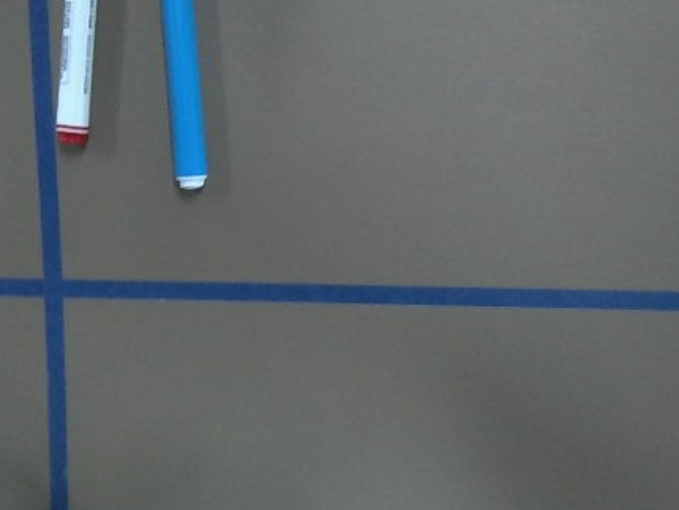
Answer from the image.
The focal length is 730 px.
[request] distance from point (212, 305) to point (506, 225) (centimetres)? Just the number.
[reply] 15.6
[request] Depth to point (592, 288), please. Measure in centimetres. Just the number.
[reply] 37.7
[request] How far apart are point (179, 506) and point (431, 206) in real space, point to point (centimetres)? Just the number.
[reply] 20.9
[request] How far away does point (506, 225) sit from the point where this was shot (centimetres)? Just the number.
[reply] 37.2
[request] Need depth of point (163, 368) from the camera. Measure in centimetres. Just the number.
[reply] 38.3
